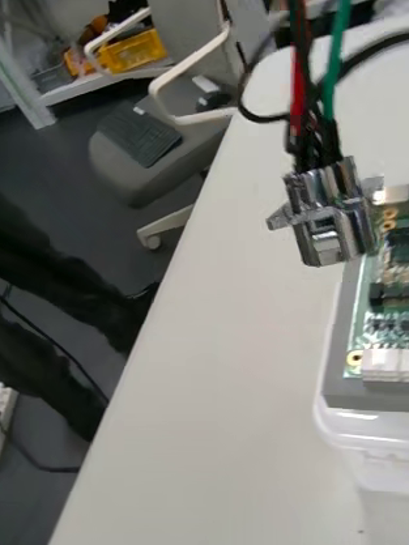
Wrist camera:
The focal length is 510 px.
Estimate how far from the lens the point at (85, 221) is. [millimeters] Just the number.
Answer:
2324
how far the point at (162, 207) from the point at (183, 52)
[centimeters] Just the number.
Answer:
87.6
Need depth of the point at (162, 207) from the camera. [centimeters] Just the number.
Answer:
212.2
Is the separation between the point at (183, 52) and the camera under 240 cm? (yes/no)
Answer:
yes
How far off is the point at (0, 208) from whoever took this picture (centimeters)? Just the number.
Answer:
104.7
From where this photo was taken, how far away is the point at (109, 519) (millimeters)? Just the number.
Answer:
421
